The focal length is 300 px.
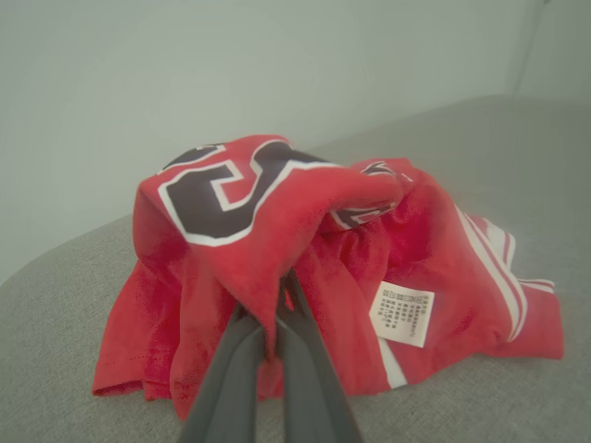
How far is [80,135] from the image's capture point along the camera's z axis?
35.8 cm

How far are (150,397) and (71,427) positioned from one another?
0.144ft

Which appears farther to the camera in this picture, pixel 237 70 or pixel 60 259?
pixel 237 70

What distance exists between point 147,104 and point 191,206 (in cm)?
37.1

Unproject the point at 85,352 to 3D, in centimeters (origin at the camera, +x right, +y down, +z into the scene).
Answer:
(-12.1, 7.6, 16.2)

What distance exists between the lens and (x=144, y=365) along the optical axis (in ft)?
0.435

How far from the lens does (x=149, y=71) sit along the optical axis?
0.377 meters

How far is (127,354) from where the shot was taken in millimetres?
137

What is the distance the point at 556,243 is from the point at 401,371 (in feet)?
0.552

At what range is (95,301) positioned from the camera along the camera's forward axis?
193 mm

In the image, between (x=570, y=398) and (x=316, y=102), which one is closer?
(x=570, y=398)

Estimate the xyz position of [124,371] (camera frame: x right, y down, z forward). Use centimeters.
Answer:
(-8.0, 7.0, 13.3)

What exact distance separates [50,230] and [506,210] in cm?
52.2

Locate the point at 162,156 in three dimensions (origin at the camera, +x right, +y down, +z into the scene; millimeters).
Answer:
(-202, -97, 445)

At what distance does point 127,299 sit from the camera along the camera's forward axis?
0.511 feet

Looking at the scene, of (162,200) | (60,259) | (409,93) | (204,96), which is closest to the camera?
(162,200)

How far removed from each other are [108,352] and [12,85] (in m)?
0.336

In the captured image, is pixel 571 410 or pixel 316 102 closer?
pixel 571 410

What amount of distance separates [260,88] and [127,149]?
22.7cm

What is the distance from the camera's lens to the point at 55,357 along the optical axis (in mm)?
163

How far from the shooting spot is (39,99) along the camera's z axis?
0.313 m

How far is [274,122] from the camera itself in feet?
1.764

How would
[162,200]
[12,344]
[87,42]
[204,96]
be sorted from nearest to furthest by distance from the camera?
[162,200] < [12,344] < [87,42] < [204,96]
